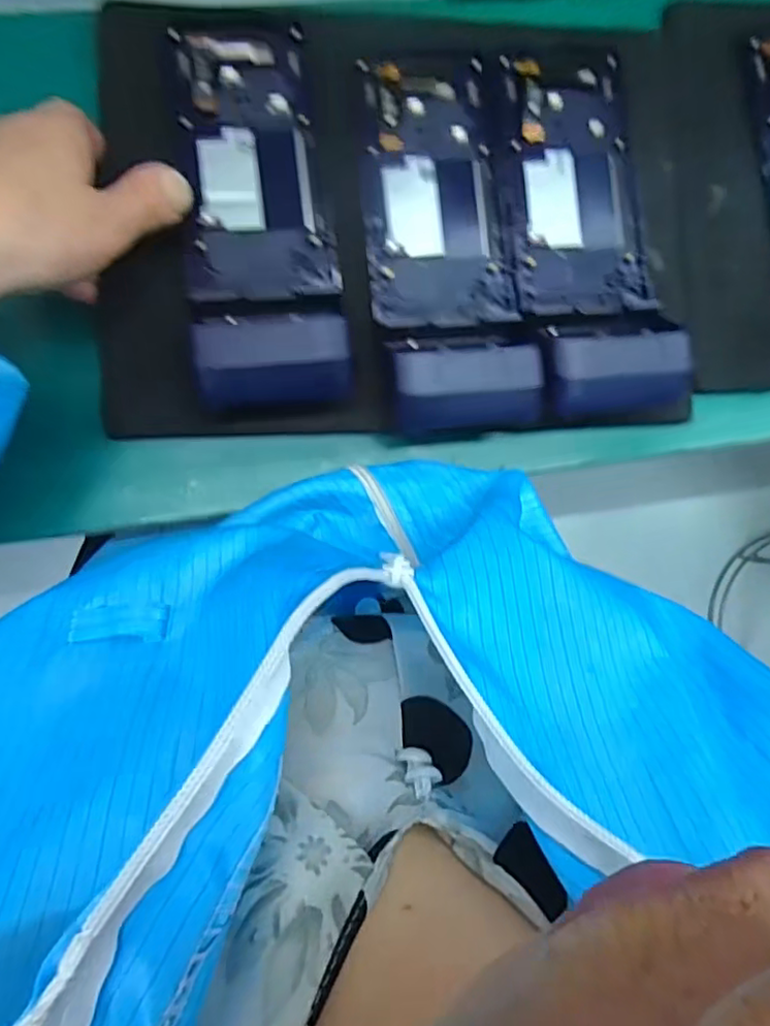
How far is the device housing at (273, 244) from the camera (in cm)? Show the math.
Opposite edges: (239, 31), (273, 413)
Real size ≈ 20.0 cm
Size in pixels = √((273 − 239)² + (413 − 31)²) = 384 px
Focal length ≈ 640 px
Distance = focal length × real size / size in pixels = 640 × 20.0 / 384 = 33.3 cm
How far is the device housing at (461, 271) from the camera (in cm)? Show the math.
Opposite edges: (409, 58), (470, 435)
Real size ≈ 20.7 cm
Size in pixels = √((470 − 409)² + (435 − 58)²) = 382 px
Distance = focal length × real size / size in pixels = 640 × 20.7 / 382 = 34.7 cm
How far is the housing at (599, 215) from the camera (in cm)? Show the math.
Opposite edges: (534, 54), (627, 423)
Real size ≈ 21.7 cm
Size in pixels = √((627 − 534)² + (423 − 54)²) = 381 px
Distance = focal length × real size / size in pixels = 640 × 21.7 / 381 = 36.5 cm
